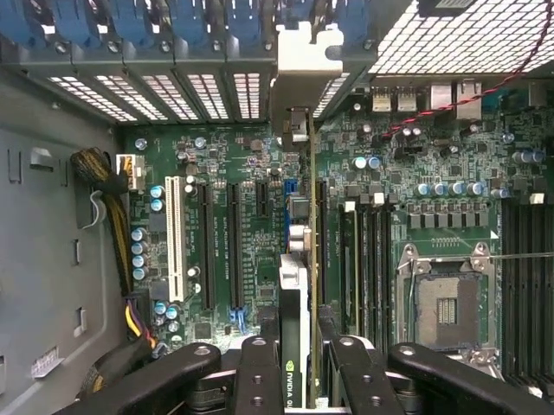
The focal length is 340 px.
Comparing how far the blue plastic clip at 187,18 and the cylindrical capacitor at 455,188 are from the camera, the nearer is the blue plastic clip.
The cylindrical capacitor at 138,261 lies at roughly 9.3 in from the camera.
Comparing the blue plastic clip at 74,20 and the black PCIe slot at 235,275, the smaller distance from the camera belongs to the blue plastic clip.
